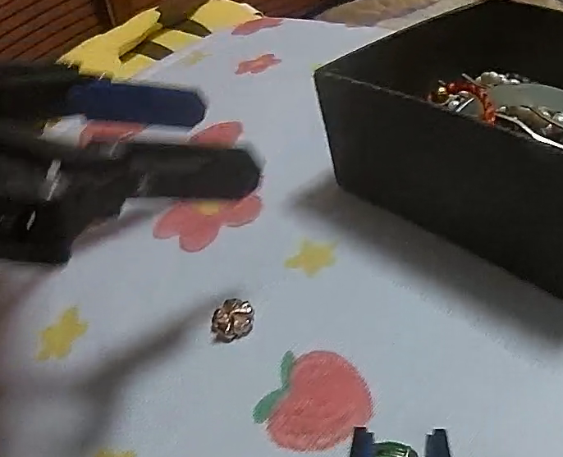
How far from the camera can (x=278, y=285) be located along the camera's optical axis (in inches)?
7.37

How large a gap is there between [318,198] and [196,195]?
0.082m

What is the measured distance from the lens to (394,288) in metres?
0.172

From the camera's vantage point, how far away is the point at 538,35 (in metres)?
0.222

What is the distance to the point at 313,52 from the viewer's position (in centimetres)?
36.3

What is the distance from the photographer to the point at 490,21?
23.6cm

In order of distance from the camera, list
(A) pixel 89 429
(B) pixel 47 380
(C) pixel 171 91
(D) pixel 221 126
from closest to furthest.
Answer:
(A) pixel 89 429 → (B) pixel 47 380 → (C) pixel 171 91 → (D) pixel 221 126

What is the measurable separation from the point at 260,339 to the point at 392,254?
58 mm

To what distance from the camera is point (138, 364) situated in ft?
0.577

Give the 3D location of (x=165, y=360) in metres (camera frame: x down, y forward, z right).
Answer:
(0.045, 0.174, -0.043)

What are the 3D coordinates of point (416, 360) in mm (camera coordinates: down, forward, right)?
(40, 147, 41)

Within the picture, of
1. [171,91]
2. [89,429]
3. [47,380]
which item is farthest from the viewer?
[171,91]

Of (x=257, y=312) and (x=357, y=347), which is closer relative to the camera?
(x=357, y=347)

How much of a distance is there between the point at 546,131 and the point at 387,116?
7.2cm

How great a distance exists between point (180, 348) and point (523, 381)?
4.60 inches

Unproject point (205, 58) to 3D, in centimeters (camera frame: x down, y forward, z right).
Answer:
(-14.4, 41.1, -6.9)

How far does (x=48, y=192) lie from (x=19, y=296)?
15.3 cm

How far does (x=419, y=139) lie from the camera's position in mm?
162

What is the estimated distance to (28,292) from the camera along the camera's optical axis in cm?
23.0

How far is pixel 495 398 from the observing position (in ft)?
0.426

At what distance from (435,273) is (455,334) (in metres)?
0.028

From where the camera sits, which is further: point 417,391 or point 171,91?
point 171,91

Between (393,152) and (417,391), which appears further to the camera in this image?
(393,152)
